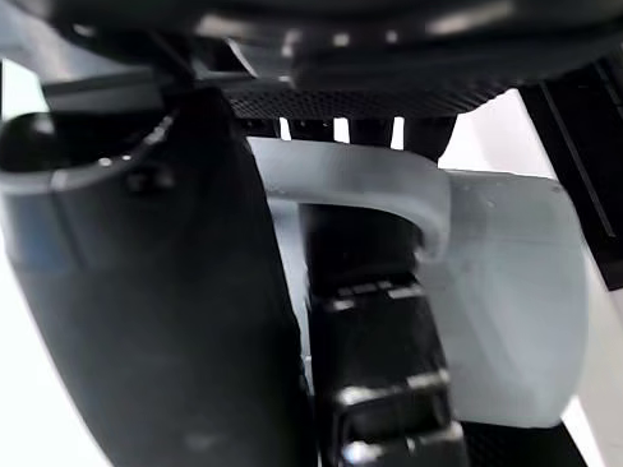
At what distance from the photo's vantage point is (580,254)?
9.5 cm

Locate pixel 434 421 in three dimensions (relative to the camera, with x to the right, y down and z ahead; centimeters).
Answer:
(2.1, 3.1, 6.4)

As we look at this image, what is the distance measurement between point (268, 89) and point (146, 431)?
0.188 feet

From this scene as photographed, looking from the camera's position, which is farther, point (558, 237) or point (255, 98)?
point (558, 237)

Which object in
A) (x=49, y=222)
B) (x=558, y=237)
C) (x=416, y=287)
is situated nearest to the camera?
(x=49, y=222)

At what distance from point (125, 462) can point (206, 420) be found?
1.5 centimetres

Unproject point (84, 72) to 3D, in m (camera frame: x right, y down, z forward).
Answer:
(-0.028, -0.020, 0.050)

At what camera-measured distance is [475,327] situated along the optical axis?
9.5cm

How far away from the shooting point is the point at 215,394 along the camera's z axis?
6.3 cm

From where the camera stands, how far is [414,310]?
0.230 feet

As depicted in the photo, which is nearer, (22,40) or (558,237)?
(22,40)

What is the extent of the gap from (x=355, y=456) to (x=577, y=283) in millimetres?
71

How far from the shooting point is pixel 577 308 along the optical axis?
9.1 cm

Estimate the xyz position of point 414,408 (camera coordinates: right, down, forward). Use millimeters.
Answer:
(17, 29, 64)

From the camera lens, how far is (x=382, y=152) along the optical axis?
7.5 cm

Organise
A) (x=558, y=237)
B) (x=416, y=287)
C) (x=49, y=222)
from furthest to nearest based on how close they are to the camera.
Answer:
(x=558, y=237) → (x=416, y=287) → (x=49, y=222)

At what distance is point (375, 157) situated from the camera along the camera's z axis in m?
0.075

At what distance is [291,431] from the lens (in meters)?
0.072

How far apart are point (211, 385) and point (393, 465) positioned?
0.032 meters

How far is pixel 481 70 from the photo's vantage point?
52mm

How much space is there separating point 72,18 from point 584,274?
0.376 feet

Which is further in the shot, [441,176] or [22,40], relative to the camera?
[441,176]

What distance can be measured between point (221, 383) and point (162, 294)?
1.8 centimetres
